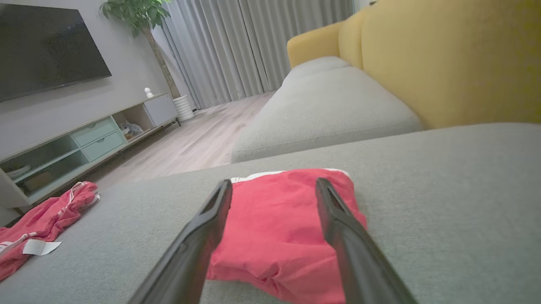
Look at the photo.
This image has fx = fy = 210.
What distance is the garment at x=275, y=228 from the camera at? It's about 0.189 meters away.
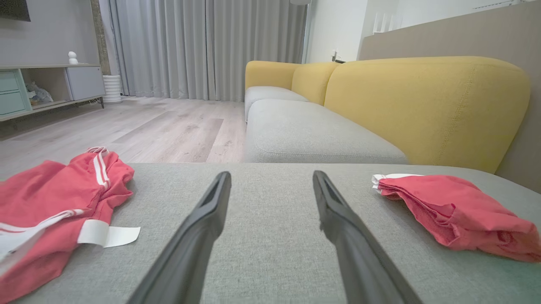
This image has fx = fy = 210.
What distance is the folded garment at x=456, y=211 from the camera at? It's about 0.224 meters away.
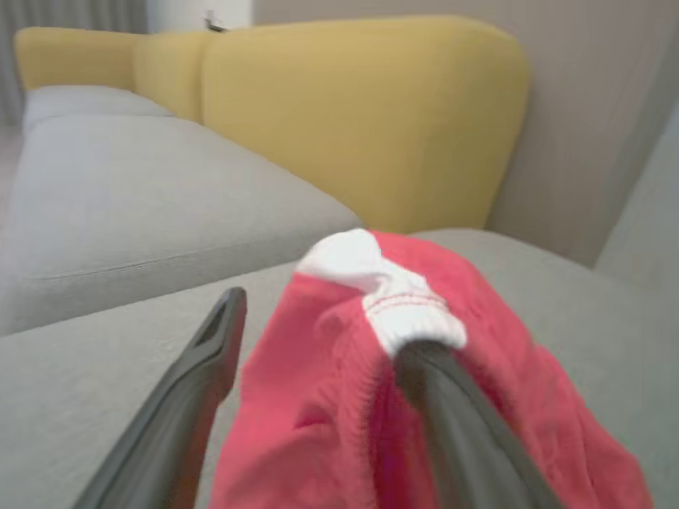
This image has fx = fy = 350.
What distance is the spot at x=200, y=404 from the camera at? It's about 0.068 meters away.
